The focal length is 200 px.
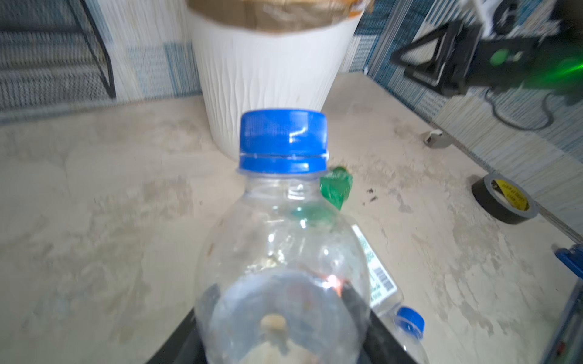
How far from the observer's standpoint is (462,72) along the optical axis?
270mm

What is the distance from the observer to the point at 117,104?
0.448m

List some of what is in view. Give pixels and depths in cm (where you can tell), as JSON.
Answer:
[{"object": "bin", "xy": [268, 79], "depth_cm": 26.1}, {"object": "black tape roll", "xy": [501, 203], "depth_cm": 41.6}, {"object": "clear blue-capped bottle", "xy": [284, 233]}]

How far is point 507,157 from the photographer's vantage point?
20.79 inches

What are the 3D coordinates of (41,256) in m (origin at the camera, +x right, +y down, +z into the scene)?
(-0.304, 0.098, 0.260)

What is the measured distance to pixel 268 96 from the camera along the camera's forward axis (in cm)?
28.0

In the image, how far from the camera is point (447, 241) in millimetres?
378

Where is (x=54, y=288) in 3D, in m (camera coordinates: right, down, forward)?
(-0.270, 0.127, 0.244)

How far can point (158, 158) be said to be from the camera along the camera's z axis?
38.0cm

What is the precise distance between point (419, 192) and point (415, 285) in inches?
7.78

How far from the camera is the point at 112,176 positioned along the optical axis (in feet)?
1.126

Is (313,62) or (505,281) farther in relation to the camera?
(505,281)

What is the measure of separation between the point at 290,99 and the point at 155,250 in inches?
10.76

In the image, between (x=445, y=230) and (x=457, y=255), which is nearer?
(x=457, y=255)

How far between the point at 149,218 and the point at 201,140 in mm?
176

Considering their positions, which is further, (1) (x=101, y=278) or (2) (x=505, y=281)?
(2) (x=505, y=281)

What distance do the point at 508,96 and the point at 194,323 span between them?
0.761m

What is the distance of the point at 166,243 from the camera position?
0.295 metres
